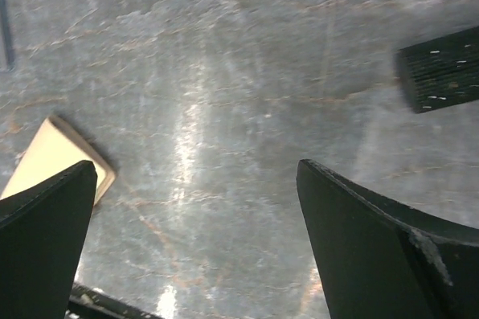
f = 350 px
**Under 30cm from my fingertips to the card holder at [56, 153]?**
yes

**How far forward of the tool tip is the black ribbed bar at [475, 67], along the tool axis? Round it.**
about 5cm

**The gripper needs to line up with the black ribbed bar at [475, 67]; what side-to-side move does that take? Round it.**
right 14cm

